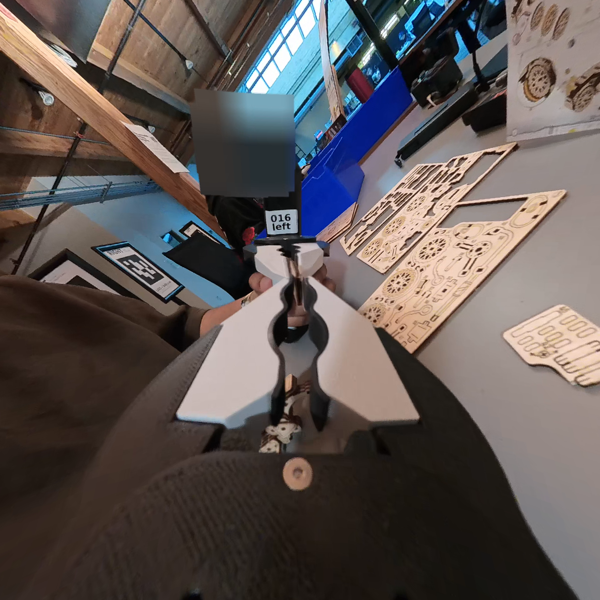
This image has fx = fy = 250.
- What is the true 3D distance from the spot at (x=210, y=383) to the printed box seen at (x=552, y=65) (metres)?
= 0.297
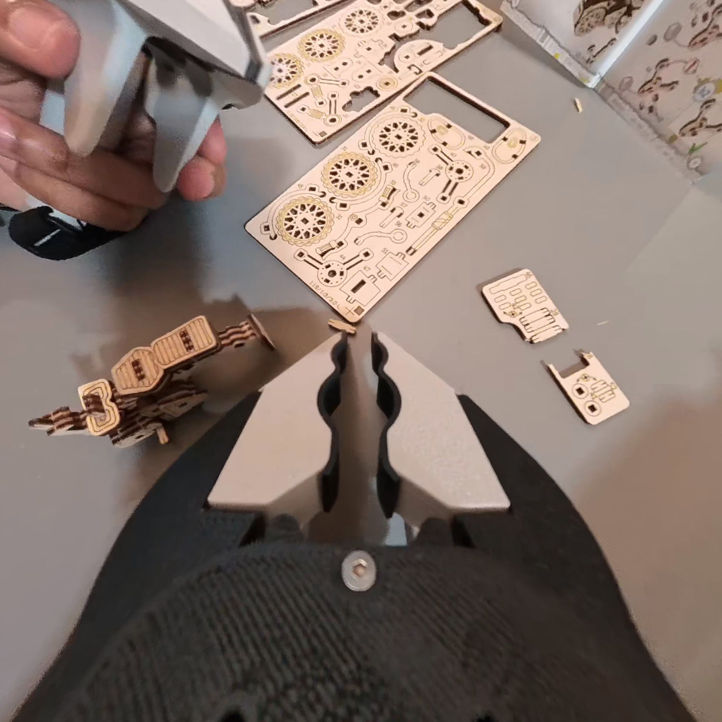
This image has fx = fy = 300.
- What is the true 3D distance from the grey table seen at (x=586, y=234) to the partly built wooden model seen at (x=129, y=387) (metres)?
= 0.234
